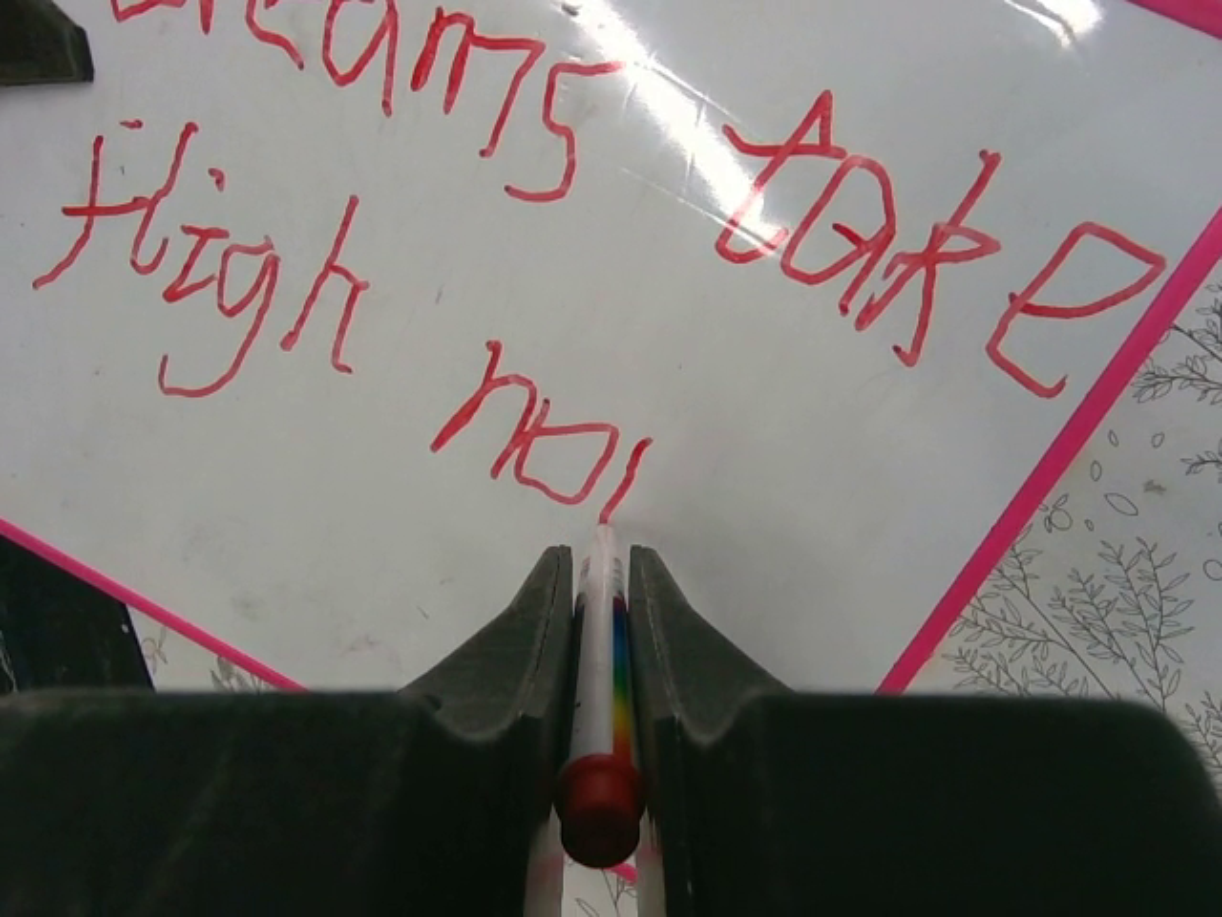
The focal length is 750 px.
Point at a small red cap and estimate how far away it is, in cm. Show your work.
Location: (600, 801)
Opposite edges: (599, 755), (599, 866)
Apparent size = 866 − 755 = 111 px
Actual size ≈ 1.1 cm
Depth = focal length × actual size / apparent size = 750 × 1.1 / 111 = 7.4 cm
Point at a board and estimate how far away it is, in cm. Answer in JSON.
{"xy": [388, 291], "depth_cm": 20.3}
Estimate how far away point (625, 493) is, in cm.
20.2
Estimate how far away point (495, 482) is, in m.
0.210
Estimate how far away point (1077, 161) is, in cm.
15.3
